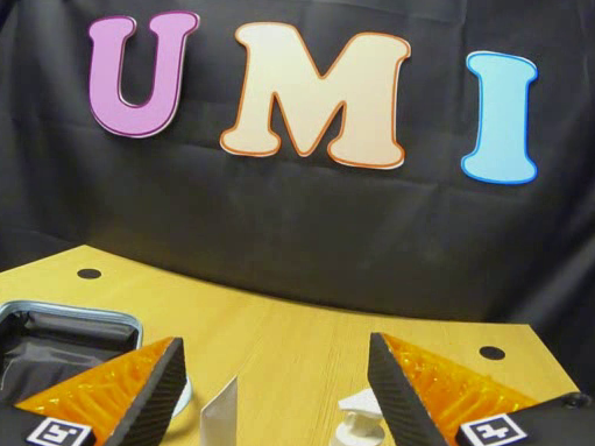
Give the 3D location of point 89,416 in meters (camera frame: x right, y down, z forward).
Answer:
(-0.059, 0.067, 0.082)

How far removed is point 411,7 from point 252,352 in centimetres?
86.2

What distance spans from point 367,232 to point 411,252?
0.346 ft

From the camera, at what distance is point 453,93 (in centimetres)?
67.8

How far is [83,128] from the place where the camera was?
752 mm

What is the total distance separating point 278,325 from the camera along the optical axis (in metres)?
0.706

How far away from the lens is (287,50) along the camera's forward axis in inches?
27.19

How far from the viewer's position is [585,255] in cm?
70.2

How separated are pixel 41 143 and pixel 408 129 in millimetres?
896

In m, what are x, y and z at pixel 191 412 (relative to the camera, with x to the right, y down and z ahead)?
(-0.137, 0.295, 0.426)

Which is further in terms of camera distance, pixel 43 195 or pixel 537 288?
pixel 43 195

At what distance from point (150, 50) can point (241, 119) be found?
28.4cm

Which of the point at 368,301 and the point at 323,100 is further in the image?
the point at 368,301

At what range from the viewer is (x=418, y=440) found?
0.084 meters

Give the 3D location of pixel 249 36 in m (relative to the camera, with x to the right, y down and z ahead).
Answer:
(-0.100, -0.445, 0.690)

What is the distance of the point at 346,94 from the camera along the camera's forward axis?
0.695 metres

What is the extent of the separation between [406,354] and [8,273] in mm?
861

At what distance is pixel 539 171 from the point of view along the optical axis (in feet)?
2.187

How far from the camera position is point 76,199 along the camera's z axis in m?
0.817

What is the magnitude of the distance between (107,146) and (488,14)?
95.0 cm
